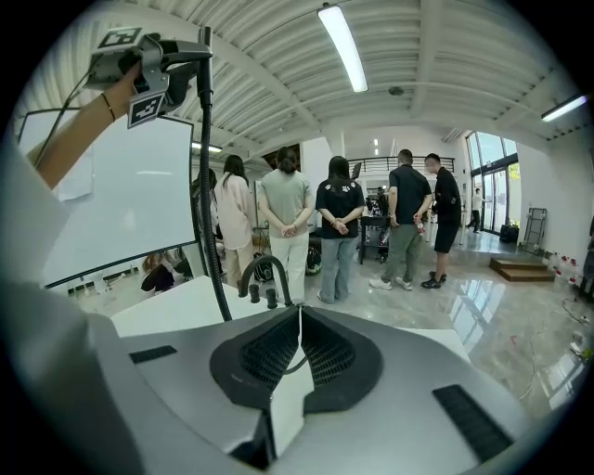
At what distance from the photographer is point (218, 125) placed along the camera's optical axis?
2082mm

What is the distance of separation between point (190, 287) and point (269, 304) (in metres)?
0.60

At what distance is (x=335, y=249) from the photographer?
1.25 m

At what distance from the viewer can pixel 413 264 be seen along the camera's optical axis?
55.90 inches

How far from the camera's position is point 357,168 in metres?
2.90

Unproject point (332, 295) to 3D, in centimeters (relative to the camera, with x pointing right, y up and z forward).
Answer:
(32.6, -60.4, 139.2)

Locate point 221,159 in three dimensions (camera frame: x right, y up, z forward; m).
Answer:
(-2.435, 2.401, 3.572)

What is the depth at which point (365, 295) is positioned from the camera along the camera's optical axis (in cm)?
149.7

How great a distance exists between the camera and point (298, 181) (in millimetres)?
1059

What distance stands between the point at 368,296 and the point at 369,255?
1.32 meters

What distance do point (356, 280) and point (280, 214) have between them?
4.657 feet

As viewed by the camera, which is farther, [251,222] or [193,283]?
[251,222]

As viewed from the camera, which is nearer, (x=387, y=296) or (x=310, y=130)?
(x=387, y=296)

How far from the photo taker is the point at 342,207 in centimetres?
112.8

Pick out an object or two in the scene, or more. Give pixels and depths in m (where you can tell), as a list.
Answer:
- black arched faucet (247,273): 0.360 m
- hose (205,195)

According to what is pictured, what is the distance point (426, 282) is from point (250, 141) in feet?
14.41

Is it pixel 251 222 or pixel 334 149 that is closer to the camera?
pixel 251 222

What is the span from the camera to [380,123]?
76.04 inches
